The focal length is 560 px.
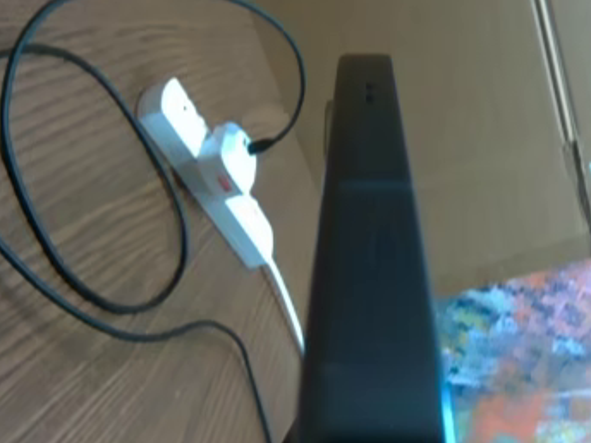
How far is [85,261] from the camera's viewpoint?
0.36 metres

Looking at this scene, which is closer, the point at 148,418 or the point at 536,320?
the point at 148,418

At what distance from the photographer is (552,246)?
95.7 cm

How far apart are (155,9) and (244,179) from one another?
0.668 feet

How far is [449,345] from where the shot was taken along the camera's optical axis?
1.06 meters

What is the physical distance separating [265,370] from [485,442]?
0.78 metres

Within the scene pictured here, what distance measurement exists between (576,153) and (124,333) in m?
0.81

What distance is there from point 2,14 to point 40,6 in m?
0.04

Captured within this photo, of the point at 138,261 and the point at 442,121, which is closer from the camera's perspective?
the point at 138,261

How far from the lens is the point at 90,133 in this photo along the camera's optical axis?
41.0 cm

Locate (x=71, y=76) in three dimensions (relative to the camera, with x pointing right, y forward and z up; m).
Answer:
(-0.153, 0.409, 0.100)

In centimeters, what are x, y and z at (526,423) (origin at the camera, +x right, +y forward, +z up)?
(47.7, 109.5, -41.8)

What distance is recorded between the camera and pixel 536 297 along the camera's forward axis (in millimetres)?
997

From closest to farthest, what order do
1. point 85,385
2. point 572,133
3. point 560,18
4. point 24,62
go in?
point 85,385 → point 24,62 → point 560,18 → point 572,133

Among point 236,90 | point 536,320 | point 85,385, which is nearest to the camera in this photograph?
point 85,385

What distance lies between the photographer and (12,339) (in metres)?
0.29

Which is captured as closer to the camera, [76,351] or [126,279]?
[76,351]

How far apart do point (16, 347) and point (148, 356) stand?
0.11 meters

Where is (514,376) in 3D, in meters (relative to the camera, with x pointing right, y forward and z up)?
(0.437, 1.062, -0.311)

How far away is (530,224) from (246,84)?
0.55 m

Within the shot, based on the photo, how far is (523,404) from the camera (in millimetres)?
1081

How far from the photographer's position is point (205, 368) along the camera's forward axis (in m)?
0.46

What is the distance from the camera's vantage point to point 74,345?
33.2 cm
